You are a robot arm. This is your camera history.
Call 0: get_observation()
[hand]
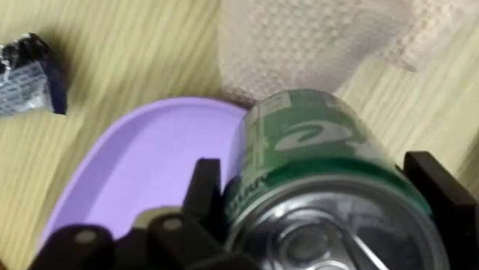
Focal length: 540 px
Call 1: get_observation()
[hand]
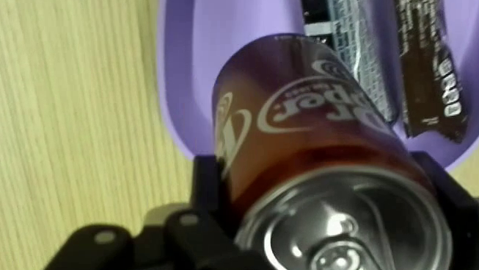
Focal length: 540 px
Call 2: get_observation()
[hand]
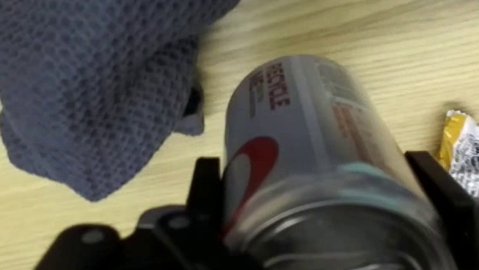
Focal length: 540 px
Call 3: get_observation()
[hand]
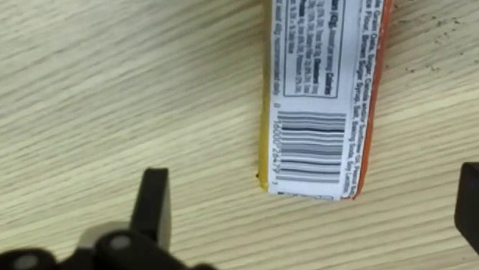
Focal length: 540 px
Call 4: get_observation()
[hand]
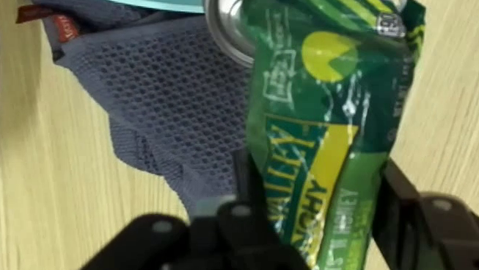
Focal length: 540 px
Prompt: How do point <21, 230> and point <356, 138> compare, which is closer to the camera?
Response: point <356, 138>

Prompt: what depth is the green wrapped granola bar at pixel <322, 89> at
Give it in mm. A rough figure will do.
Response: 136

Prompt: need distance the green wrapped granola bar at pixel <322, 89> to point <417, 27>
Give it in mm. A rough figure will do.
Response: 32

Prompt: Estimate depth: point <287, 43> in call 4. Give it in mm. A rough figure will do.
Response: 136

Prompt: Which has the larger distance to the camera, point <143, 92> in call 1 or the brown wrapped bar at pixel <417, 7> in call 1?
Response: point <143, 92> in call 1

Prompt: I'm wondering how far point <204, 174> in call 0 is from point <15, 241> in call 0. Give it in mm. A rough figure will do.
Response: 231

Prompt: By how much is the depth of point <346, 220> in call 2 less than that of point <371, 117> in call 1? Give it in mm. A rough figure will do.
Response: 33

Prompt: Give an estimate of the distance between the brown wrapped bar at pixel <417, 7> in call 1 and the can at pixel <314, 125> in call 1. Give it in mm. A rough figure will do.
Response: 149

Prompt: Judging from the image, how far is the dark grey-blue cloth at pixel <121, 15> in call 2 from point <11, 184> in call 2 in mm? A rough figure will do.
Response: 177

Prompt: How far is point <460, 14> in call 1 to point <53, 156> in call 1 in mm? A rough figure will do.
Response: 249

